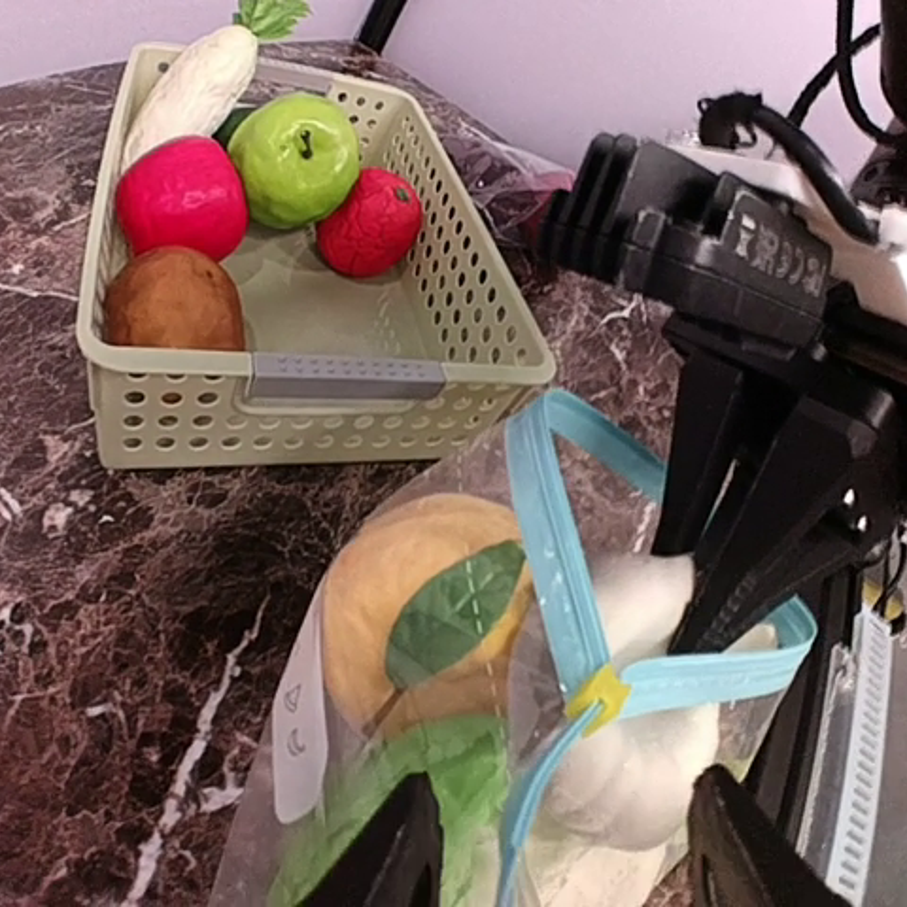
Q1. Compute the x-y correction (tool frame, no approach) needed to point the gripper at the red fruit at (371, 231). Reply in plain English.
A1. Needs 110 mm left and 63 mm up to point at the red fruit at (371, 231).

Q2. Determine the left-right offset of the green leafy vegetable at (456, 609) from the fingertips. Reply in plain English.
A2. About 24 mm left, I think.

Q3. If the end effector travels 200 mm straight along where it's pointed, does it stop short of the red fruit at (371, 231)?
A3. Yes.

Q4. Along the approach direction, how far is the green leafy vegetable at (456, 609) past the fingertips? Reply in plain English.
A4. Around 55 mm forward.

